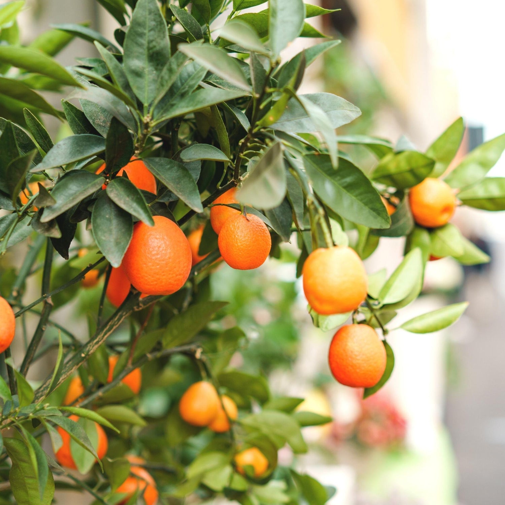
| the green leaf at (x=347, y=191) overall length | 6.8 centimetres. |
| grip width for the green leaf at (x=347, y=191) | 2.9 centimetres. |
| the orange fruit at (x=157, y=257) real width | 4.2 centimetres. |
